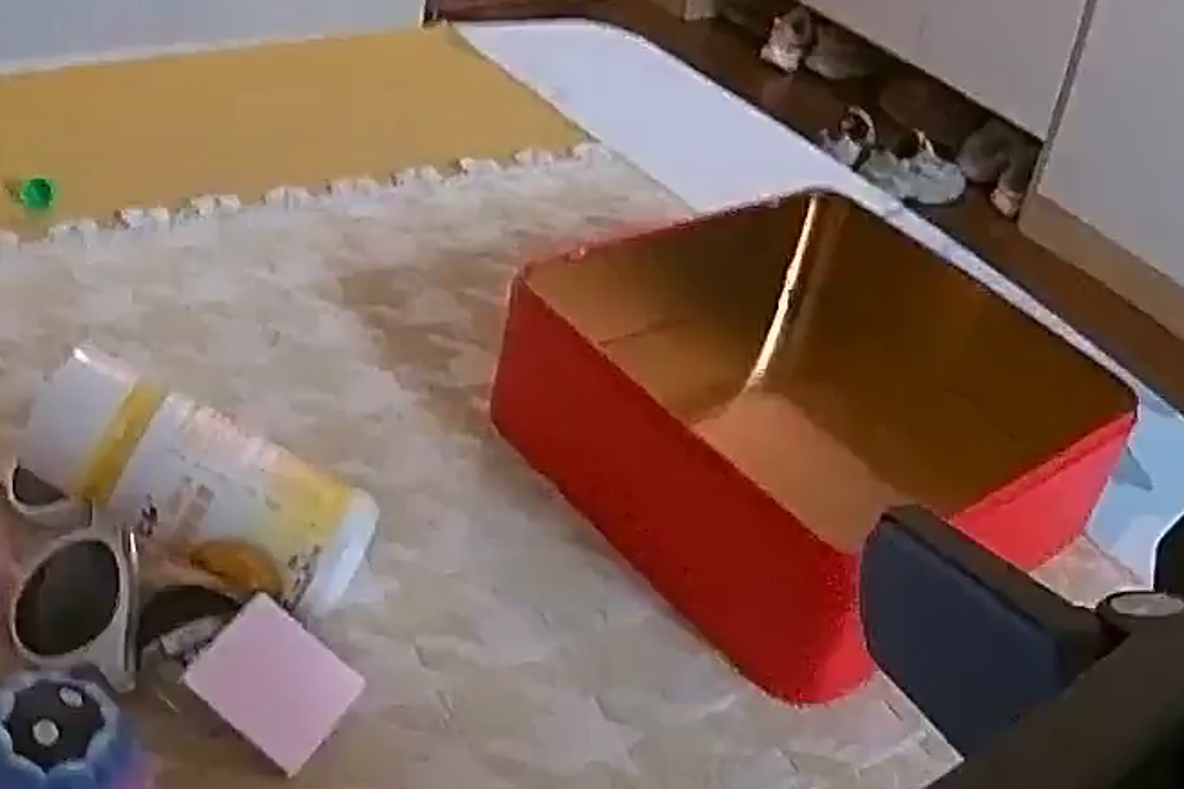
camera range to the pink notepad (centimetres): 36
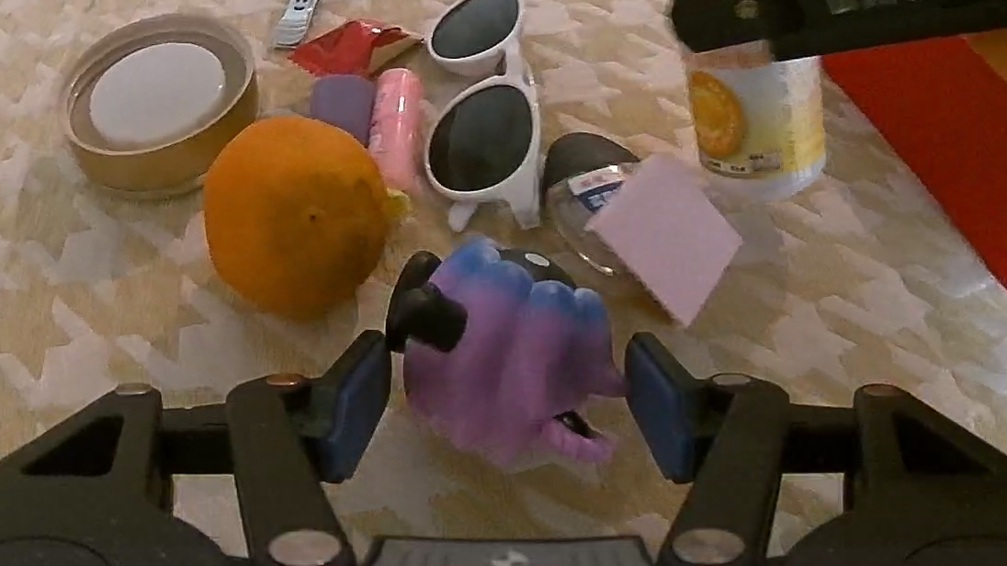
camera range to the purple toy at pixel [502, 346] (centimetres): 13
